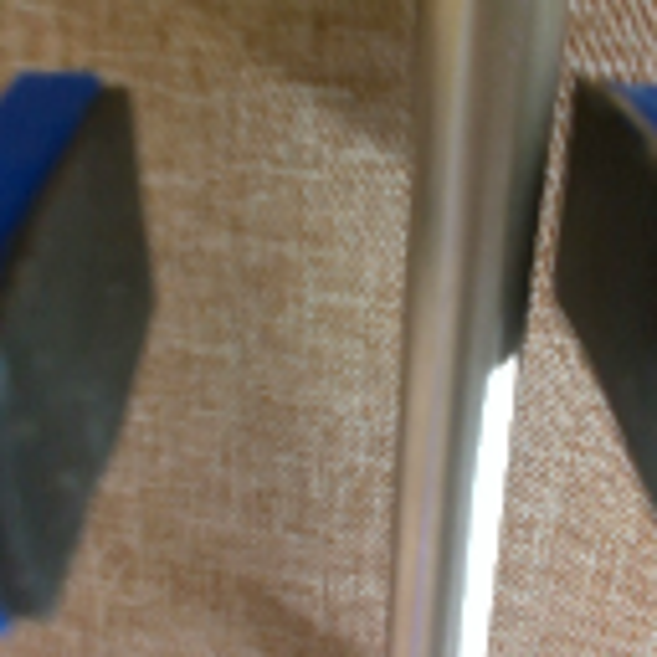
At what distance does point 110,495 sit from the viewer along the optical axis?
112 mm

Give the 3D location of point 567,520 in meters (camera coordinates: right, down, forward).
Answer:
(0.038, 0.023, 0.102)

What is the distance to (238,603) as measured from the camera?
0.115 m

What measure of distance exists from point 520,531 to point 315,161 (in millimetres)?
55

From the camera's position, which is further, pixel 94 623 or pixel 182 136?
pixel 94 623

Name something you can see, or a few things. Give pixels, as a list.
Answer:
- top drawer [269,336]
- handle [459,336]

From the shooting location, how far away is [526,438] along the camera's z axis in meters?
0.099

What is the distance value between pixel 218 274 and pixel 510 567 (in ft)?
0.196

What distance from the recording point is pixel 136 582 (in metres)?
0.117

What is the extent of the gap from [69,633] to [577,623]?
9.3 centimetres

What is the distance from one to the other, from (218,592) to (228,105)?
0.065 m

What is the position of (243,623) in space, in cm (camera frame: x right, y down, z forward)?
(-1.6, 4.1, 11.7)

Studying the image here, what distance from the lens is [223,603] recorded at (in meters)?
0.116

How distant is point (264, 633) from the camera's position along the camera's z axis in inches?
4.59

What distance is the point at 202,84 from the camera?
9.1cm

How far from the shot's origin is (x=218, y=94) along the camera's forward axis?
91 millimetres

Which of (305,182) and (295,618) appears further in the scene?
(295,618)
